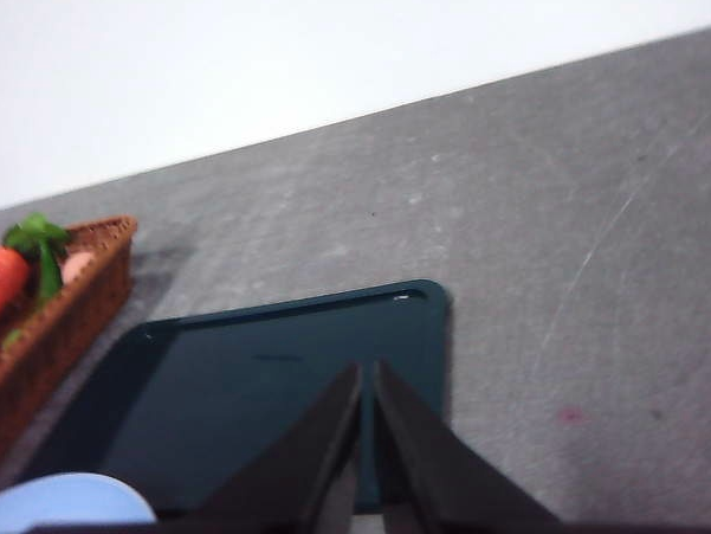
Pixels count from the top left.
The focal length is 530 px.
If the tray at x=191, y=394 swapped spots with whatever lies at the centre of the frame, would the tray at x=191, y=394 head left or right?
=> right
If the basket at x=17, y=379 swapped spots with whatever lies at the centre of the frame, would the centre item head left or right?
=> left
